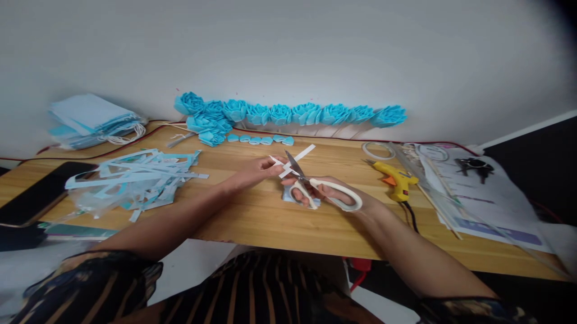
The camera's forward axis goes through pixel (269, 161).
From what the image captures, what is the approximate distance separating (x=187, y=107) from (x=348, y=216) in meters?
0.463

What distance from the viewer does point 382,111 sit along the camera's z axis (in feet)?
1.097

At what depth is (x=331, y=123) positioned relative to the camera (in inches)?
14.01

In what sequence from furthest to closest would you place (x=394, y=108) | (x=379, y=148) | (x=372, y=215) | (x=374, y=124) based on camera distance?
(x=379, y=148), (x=374, y=124), (x=394, y=108), (x=372, y=215)

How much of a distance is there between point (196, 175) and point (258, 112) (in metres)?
0.261

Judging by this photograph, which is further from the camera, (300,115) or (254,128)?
(254,128)

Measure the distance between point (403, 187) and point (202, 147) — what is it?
20.25 inches

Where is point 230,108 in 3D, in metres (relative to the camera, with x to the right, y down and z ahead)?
(-0.099, -0.178, 0.361)

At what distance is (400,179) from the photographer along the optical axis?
33.8 centimetres

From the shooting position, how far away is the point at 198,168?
34.8cm

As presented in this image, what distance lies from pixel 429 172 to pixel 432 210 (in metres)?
0.127

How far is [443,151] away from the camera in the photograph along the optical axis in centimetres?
41.2

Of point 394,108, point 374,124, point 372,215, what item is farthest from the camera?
point 374,124

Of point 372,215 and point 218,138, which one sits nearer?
point 372,215

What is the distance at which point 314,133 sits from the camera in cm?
45.9

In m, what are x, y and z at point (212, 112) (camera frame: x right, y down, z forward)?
(-0.147, -0.168, 0.368)

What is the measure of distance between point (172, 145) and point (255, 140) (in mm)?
228

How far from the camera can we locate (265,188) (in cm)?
33.0

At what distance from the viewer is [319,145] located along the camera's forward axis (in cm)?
43.4

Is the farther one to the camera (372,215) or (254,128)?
(254,128)

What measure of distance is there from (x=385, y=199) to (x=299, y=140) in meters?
0.293

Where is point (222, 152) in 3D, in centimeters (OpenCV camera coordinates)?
(-13.0, -3.4, 39.0)

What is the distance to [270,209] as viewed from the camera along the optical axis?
0.288m
